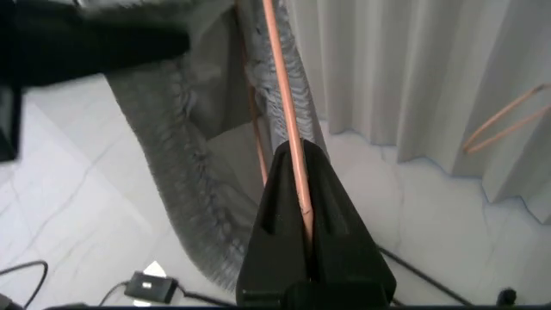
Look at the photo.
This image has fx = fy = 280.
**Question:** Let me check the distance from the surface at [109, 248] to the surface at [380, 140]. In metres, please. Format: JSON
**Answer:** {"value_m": 1.49}

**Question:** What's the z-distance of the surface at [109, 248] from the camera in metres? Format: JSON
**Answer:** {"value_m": 1.37}

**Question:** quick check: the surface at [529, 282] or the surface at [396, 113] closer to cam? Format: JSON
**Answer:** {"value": "surface at [529, 282]"}

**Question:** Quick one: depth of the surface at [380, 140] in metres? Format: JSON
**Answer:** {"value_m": 1.47}

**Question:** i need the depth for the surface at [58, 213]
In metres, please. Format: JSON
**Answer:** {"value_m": 1.59}

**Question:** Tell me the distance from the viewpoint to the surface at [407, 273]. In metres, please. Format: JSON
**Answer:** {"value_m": 1.04}

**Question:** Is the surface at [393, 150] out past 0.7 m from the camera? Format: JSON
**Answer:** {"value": true}

